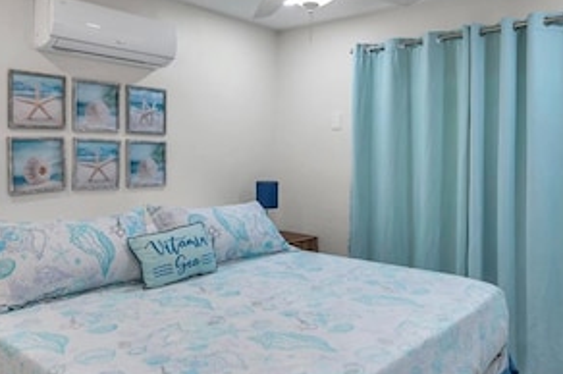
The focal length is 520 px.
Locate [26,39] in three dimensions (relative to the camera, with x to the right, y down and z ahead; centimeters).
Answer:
(-142, -83, 280)

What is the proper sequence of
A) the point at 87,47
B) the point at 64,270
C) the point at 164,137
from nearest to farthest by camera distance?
the point at 64,270 → the point at 87,47 → the point at 164,137

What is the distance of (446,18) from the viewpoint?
3501 mm

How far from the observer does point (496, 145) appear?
3319mm

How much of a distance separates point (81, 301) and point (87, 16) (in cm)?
159

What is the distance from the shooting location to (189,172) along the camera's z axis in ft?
12.4

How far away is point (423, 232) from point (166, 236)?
177 centimetres

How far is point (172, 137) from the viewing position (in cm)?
363

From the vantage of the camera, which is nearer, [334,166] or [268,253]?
[268,253]

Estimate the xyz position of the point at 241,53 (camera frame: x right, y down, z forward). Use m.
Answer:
(-0.32, -1.09, 4.11)

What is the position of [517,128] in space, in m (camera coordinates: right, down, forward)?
(1.45, -0.37, 3.21)

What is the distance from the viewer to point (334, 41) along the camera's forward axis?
13.4 ft

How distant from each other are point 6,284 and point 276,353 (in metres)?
1.23

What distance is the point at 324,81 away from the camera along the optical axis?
415 centimetres

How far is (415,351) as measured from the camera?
1864 millimetres

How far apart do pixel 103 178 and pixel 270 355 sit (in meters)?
1.90

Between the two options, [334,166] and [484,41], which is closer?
[484,41]

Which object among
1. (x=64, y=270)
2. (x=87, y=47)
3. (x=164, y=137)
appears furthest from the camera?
(x=164, y=137)

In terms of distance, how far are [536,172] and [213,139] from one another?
7.26ft

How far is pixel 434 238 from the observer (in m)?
3.55

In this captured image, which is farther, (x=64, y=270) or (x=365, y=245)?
(x=365, y=245)

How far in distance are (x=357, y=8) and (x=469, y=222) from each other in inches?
67.7

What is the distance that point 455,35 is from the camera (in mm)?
3411
